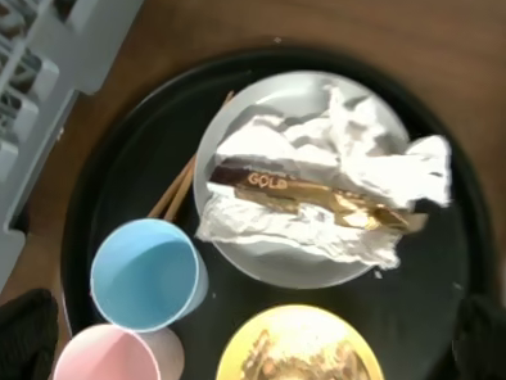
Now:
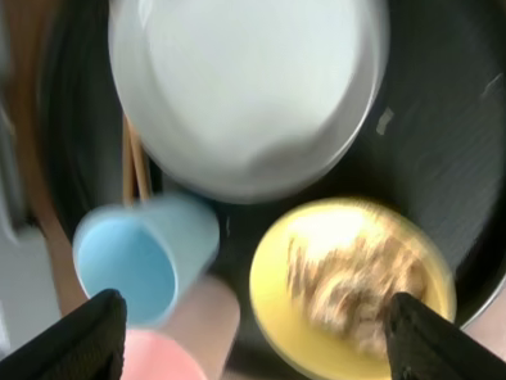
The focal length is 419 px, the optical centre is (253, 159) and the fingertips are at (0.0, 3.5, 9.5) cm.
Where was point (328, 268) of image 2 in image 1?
[284, 370]
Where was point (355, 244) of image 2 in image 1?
[316, 357]
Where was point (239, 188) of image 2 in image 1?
[248, 267]
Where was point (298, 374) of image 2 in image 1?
out of view
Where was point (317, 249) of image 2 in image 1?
[281, 350]
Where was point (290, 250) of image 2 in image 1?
[259, 340]
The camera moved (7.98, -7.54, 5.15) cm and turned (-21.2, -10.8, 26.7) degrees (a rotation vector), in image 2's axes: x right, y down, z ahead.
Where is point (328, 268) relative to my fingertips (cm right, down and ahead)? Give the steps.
Match in image 1: (284, 370)
Lens distortion: small
With the camera's turn undone = (284, 370) rotated by (21.2, 10.8, -26.7) degrees = (410, 158)
Disparity in y = 158 - 268 = -110 px
Pixels from centre = 158 - 159 = -1 px
Depth = (focal length × move down - pixels from centre × move ahead) / disparity = (419 × (-7.54) - (-1) × 5.15) / (-110) = (-3159.26 - (-5.15)) / (-110) = -3154.11 / (-110) = 28.7 cm
Right of the camera = (x - centre x) × depth / focal length = (328 - 253) × 28.7 / 419 = 5.1 cm
Down from the camera = (y - centre y) × depth / focal length = (268 - 159) × 28.7 / 419 = 7.5 cm
Offset = (right, down, depth) - fingertips = (5.1, 7.5, 28.7) - (0.0, 3.5, 9.5) = (5.1, 4.0, 19.2) cm
Between the fingers? no
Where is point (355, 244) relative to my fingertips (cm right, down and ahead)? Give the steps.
Match in image 1: (316, 357)
Lens distortion: small
With the camera's turn undone = (316, 357) rotated by (21.2, 10.8, -26.7) degrees = (436, 135)
Disparity in y = 135 - 244 = -109 px
Pixels from centre = 135 - 159 = -24 px
Depth = (focal length × move down - pixels from centre × move ahead) / disparity = (419 × (-7.54) - (-24) × 5.15) / (-109) = (-3159.26 - (-123.6)) / (-109) = -3035.66 / (-109) = 27.9 cm
Right of the camera = (x - centre x) × depth / focal length = (355 - 253) × 27.9 / 419 = 6.8 cm
Down from the camera = (y - centre y) × depth / focal length = (244 - 159) × 27.9 / 419 = 5.7 cm
Offset = (right, down, depth) - fingertips = (6.8, 5.7, 27.9) - (0.0, 3.5, 9.5) = (6.8, 2.2, 18.4) cm
Between the fingers? no
